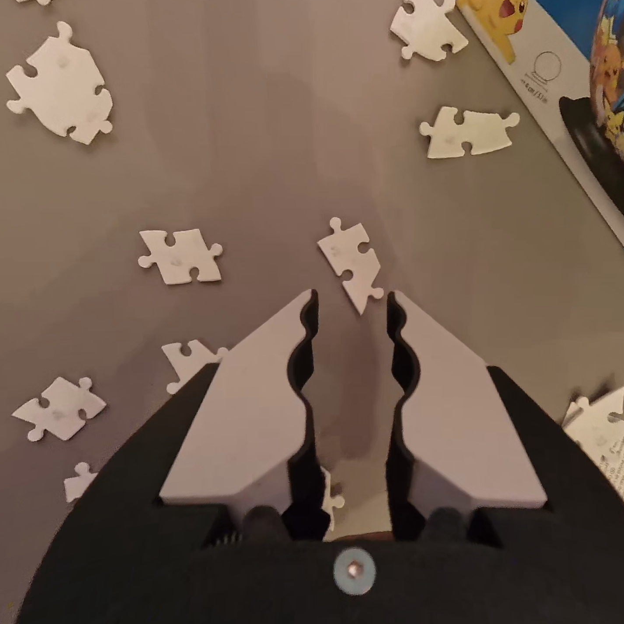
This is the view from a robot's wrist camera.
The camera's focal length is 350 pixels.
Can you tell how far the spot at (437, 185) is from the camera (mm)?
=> 170 mm.
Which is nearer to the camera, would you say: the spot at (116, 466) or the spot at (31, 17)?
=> The spot at (116, 466).
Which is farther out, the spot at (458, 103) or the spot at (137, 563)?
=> The spot at (458, 103).
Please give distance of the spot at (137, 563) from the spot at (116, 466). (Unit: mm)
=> 21 mm.
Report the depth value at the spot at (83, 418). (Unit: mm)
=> 184 mm.
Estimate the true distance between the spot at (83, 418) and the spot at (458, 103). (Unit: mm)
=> 239 mm.
